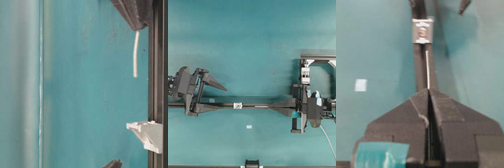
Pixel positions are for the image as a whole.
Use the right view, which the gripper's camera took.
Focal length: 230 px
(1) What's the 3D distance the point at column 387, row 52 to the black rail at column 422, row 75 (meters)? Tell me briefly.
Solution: ~0.091 meters
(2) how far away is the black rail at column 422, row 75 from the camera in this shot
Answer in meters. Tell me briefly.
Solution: Depth: 0.213 meters.
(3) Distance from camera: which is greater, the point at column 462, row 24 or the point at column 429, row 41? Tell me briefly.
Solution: That's the point at column 462, row 24.
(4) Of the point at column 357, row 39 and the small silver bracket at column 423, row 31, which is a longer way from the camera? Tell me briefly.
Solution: The more distant is the point at column 357, row 39.
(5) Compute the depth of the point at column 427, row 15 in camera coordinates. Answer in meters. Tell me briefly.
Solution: 0.348 meters, roughly.
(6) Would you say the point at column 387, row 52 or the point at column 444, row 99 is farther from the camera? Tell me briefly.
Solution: The point at column 387, row 52, it's more distant.
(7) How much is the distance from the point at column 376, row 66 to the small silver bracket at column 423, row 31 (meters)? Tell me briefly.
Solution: The distance is about 0.072 meters.
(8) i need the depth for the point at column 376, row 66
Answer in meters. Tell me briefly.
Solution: 0.269 meters.
